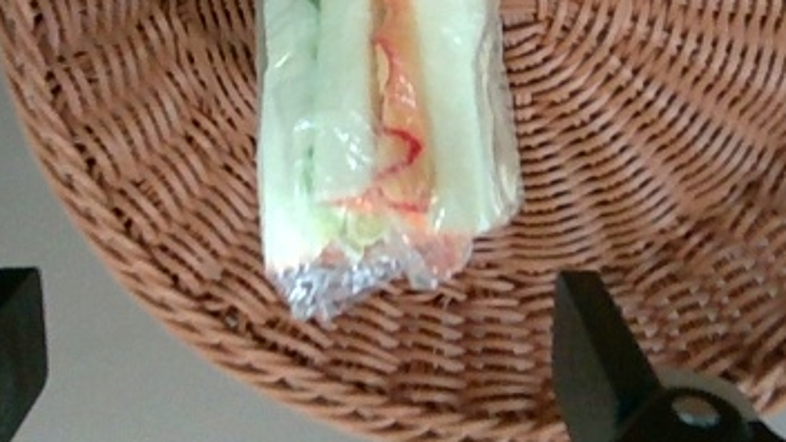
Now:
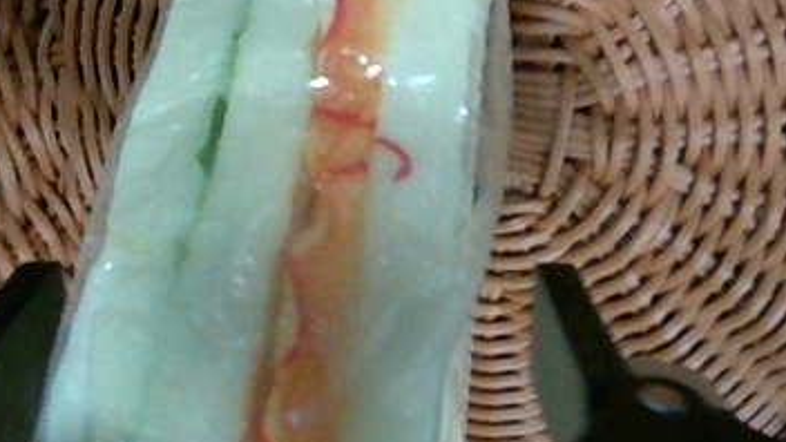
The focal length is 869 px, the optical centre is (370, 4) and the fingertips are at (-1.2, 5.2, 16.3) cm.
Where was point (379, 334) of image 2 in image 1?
[436, 64]
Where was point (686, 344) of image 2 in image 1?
[664, 99]
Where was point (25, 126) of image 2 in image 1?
[173, 69]
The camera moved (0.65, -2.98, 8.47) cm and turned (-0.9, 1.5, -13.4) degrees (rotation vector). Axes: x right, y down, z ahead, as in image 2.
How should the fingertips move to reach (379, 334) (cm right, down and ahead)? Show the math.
Match in image 1: (436, 64)
Lens distortion: small
Without the rotation = (436, 64) rotated by (0.9, -1.5, 13.4) degrees = (399, 61)
Parallax in y = 61 − 334 = -273 px
Pixels from centre = 61 − 4 = 57 px
Depth = (focal length × move down − pixels from centre × move ahead) / parallax = (869 × (-2.98) − 57 × 8.47) / (-273) = (-2589.62 − 482.79) / (-273) = -3072.41 / (-273) = 11.3 cm
Right of the camera = (x − centre x) × depth / focal length = (379 − 370) × 11.3 / 869 = 0.1 cm
Down from the camera = (y − centre y) × depth / focal length = (334 − 4) × 11.3 / 869 = 4.3 cm
Offset = (right, down, depth) − fingertips = (0.1, 4.3, 11.3) − (-1.2, 5.2, 16.3) = (1.3, -0.9, -5.0) cm
Would closing now pinch that exact spot? maybe
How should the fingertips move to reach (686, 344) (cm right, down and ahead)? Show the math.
Match in image 1: (664, 99)
Lens distortion: small
Without the rotation = (664, 99) rotated by (0.9, -1.5, 13.4) degrees = (610, 147)
Parallax in y = 147 − 344 = -197 px
Pixels from centre = 147 − 4 = 143 px
Depth = (focal length × move down − pixels from centre × move ahead) / parallax = (869 × (-2.98) − 143 × 8.47) / (-197) = (-2589.62 − 1211.21) / (-197) = -3800.83 / (-197) = 19.3 cm
Right of the camera = (x − centre x) × depth / focal length = (686 − 370) × 19.3 / 869 = 7.0 cm
Down from the camera = (y − centre y) × depth / focal length = (344 − 4) × 19.3 / 869 = 7.6 cm
Offset = (right, down, depth) − fingertips = (7.0, 7.6, 19.3) − (-1.2, 5.2, 16.3) = (8.2, 2.4, 3.0) cm
Would closing now pinch that exact spot? no
